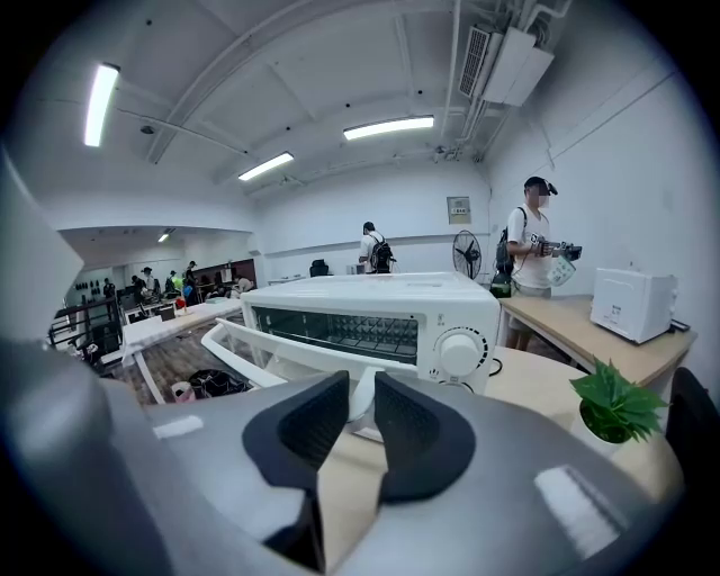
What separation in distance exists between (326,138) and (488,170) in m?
3.224

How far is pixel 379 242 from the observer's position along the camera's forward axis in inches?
101.08

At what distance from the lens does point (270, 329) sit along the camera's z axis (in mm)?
364

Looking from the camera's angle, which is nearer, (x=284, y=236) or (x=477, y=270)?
(x=477, y=270)

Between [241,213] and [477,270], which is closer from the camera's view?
[477,270]

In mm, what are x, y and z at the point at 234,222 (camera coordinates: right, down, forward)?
(-3160, -1607, 3527)

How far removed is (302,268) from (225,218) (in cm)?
231.1

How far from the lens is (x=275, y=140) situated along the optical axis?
7.612 ft

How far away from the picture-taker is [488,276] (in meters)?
3.090

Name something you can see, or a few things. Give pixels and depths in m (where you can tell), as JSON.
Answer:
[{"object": "door", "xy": [270, 356]}, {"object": "oven", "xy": [371, 322], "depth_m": 0.489}]

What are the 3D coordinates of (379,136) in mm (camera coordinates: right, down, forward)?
(354, -2745, 2498)

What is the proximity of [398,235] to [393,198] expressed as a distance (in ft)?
2.665

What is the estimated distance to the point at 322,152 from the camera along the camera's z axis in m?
2.855

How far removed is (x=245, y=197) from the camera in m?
3.735

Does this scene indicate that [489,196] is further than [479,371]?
Yes

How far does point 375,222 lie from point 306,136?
7.167ft

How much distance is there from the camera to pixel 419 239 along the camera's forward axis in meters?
3.443

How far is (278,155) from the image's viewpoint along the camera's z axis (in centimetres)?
217.1
